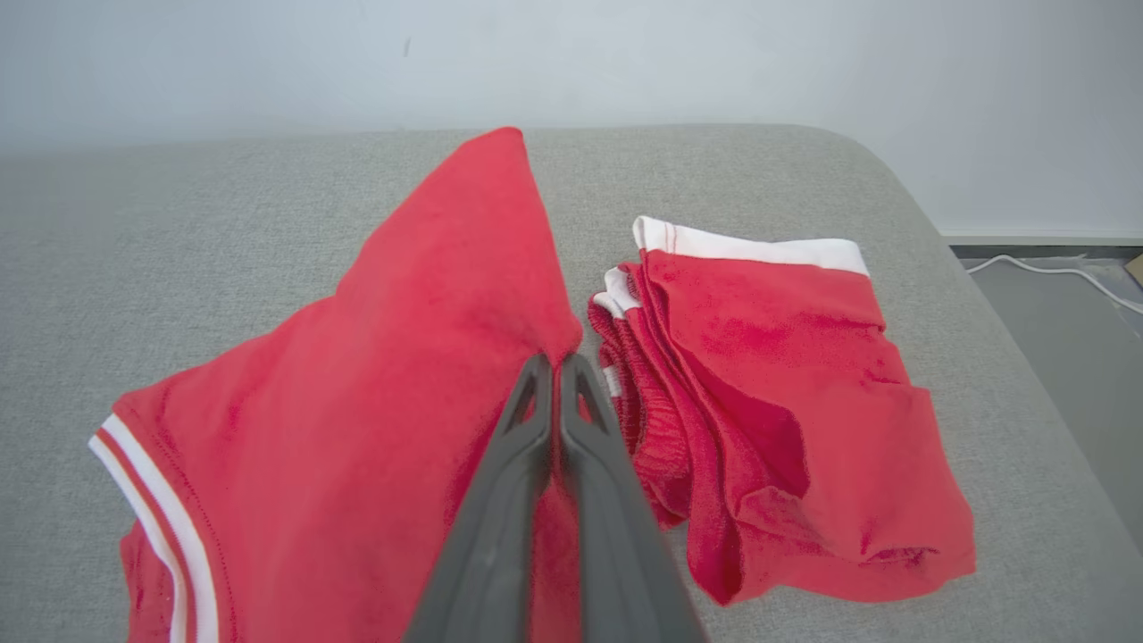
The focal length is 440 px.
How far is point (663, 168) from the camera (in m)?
0.335
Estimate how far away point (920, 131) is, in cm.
54.7
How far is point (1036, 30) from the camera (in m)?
0.439
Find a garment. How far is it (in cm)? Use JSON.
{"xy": [780, 421], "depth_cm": 15.7}
